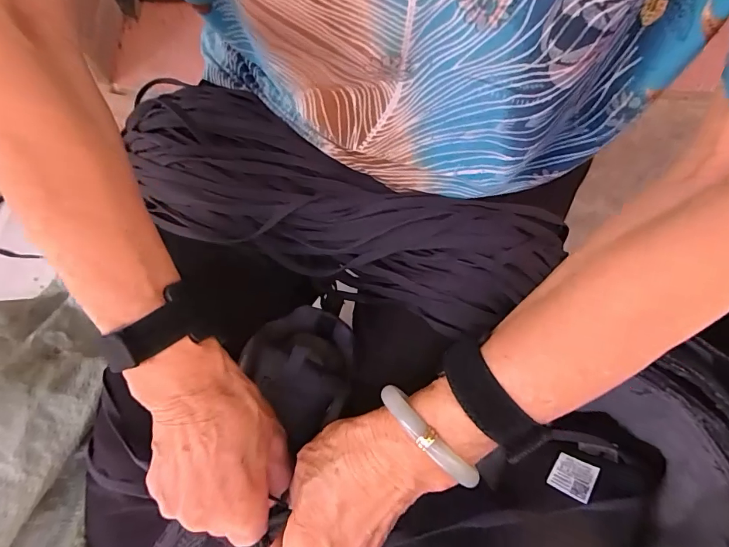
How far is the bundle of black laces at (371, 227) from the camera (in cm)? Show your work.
Edges: (124, 125), (543, 280)
Real size ≈ 34.8 cm
Apparent size = sqrt((543 - 124)^2 + (280 - 125)^2) = 447 px
Focal length ≈ 420 px
Depth = focal length * real size / apparent size = 420 * 34.8 / 447 = 32.7 cm
